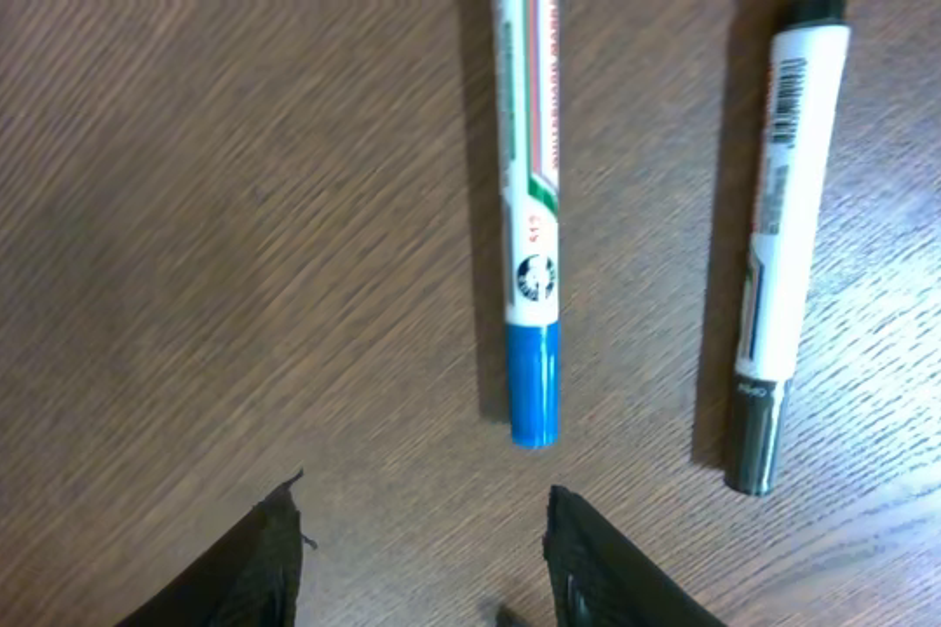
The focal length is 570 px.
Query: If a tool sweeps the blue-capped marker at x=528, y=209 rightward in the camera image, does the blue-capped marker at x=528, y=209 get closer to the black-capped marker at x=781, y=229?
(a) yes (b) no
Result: (a) yes
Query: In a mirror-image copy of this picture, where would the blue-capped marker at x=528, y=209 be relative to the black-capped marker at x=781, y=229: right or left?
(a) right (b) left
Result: (a) right
